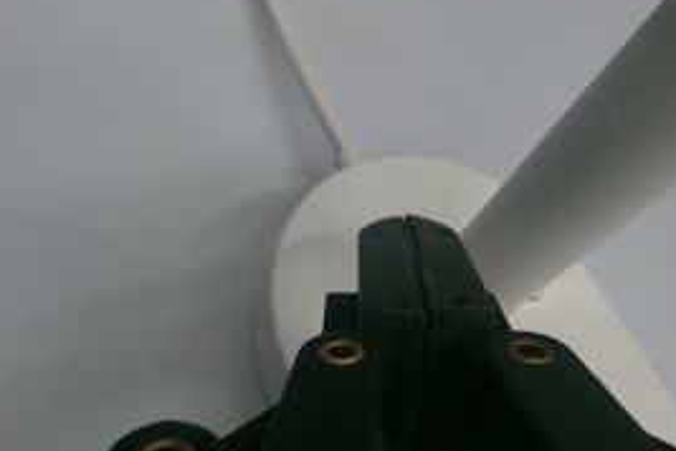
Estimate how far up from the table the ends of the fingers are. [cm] Roughly 6.1 centimetres
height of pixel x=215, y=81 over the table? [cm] Roughly 0.0 centimetres
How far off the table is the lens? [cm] Roughly 15.5 centimetres
